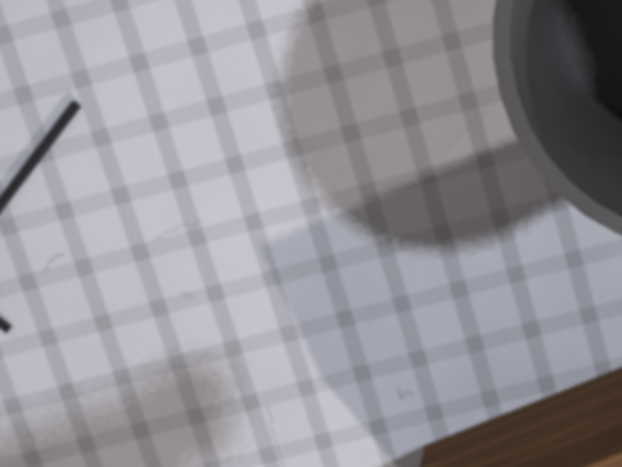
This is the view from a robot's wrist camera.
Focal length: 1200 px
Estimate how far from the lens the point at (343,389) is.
about 33.5 cm
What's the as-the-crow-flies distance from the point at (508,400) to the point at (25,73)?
about 15.5 cm
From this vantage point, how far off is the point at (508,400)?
about 32.7 cm
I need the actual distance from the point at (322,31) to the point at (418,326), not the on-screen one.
about 8.3 cm
